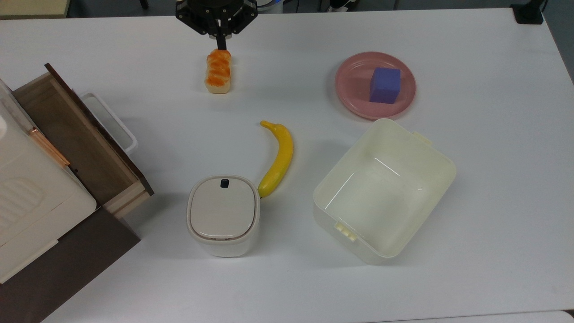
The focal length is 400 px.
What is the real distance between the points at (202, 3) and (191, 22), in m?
0.072
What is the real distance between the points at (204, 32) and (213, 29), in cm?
1.5
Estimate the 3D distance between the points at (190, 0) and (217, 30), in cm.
8.0
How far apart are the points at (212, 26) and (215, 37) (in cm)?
3.9
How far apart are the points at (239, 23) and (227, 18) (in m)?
0.025
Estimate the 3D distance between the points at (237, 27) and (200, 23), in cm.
6.2
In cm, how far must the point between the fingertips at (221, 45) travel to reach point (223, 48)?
1.3
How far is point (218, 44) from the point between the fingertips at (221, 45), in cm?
1.9
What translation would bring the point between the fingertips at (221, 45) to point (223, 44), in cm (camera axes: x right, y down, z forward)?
0.7, 0.4, -1.7
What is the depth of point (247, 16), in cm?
62.2
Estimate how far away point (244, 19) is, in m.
0.628
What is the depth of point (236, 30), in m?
0.649
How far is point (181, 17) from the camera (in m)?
0.612
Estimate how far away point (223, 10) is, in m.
0.596
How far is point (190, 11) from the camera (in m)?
0.614
